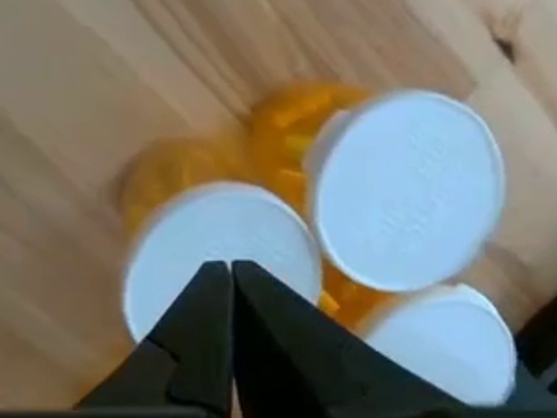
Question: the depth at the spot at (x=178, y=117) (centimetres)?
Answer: 19.1 cm

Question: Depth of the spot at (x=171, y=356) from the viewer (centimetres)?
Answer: 6.9 cm

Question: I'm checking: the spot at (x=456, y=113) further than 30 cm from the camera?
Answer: no

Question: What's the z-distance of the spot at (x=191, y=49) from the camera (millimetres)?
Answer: 185 mm

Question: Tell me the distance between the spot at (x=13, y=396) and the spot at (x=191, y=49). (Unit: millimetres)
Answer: 138 mm

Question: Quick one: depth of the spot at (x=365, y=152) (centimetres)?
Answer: 13.8 cm

